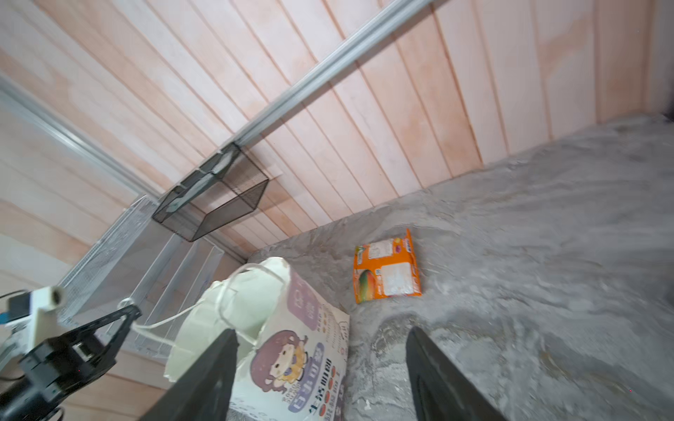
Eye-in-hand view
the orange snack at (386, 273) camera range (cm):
50.3
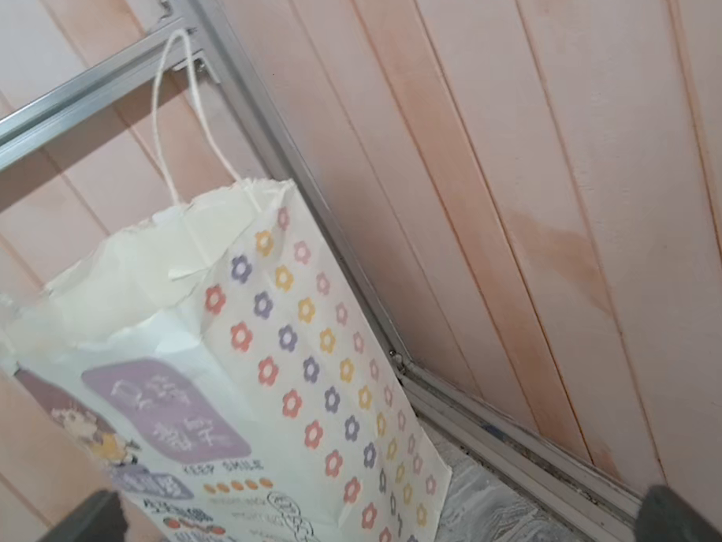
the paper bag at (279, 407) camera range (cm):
29.4
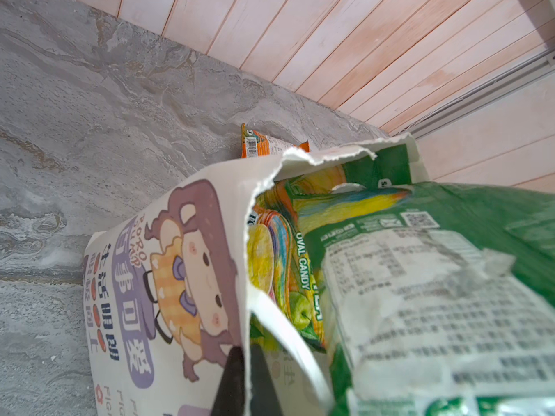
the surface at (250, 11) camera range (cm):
40.6
